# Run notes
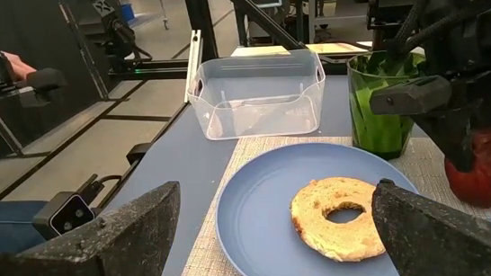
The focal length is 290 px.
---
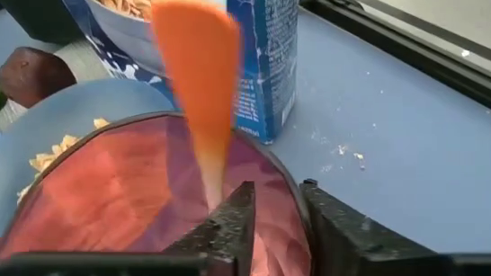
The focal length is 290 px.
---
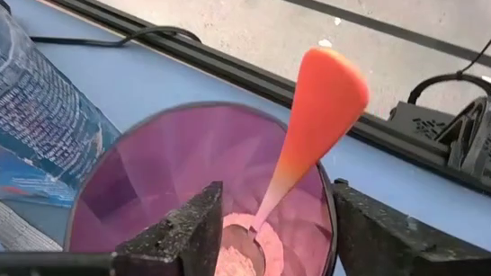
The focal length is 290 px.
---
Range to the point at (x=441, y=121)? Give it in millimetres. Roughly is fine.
As far as I can tell, the point at (x=441, y=121) is 575 mm from the camera.
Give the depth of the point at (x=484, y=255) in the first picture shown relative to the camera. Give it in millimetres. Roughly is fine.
The depth of the point at (x=484, y=255) in the first picture shown is 60 mm.
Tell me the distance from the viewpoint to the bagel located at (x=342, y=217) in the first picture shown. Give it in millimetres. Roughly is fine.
The picture puts the bagel located at (x=342, y=217) in the first picture shown at a depth of 279 mm.
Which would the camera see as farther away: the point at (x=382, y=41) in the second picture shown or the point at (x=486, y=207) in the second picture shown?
Of the point at (x=382, y=41) in the second picture shown and the point at (x=486, y=207) in the second picture shown, the one sitting further away is the point at (x=382, y=41) in the second picture shown.
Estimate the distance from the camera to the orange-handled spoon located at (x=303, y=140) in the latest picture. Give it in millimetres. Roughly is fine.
The picture puts the orange-handled spoon located at (x=303, y=140) in the latest picture at a depth of 90 mm.
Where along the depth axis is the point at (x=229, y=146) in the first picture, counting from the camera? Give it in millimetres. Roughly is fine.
The distance between the lens and the point at (x=229, y=146) in the first picture is 416 mm.
